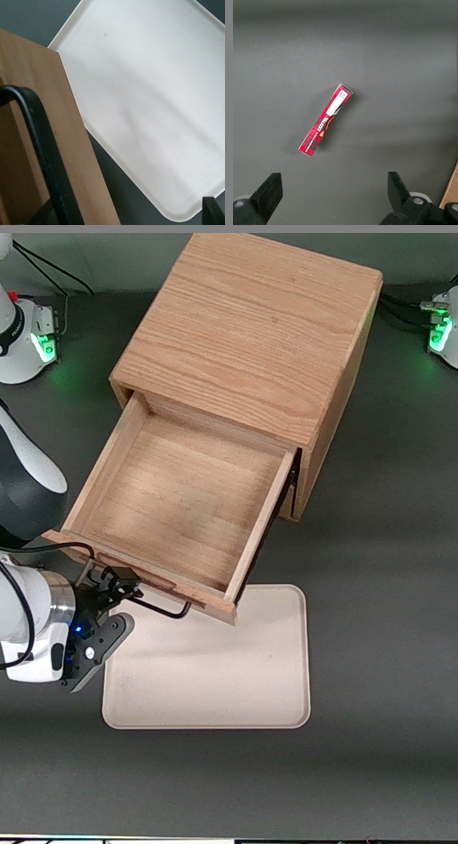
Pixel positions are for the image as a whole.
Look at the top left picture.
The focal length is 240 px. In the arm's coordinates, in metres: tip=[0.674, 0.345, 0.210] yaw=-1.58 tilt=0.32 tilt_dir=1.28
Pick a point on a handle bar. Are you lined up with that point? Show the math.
Handle bar: pixel (47, 157)
Spot straight below the gripper: (182, 147)
Offset right in the image: about -0.028 m
Offset up in the image: about 0.037 m (measured parallel to the ground, though from here the point appears below the landing spot)
Image right, in the arm's axes = (cos(yaw), sin(yaw)) = (cos(-1.58), sin(-1.58)) = (-0.009, -1.000)
Image up, in the arm's axes = (-sin(yaw), cos(yaw)) = (1.000, -0.009)
Move = offset right * image right + offset up * image up = -0.028 * (-0.009, -1.000) + 0.037 * (1.000, -0.009) = (0.037, 0.028) m
Target = tip + move = (0.674, 0.345) + (0.037, 0.028) = (0.711, 0.373) m
Distance to move = sqrt(0.037^2 + 0.028^2) = 0.046 m
Lined up (within 0.02 m)? 0.046 >= 0.02, so no
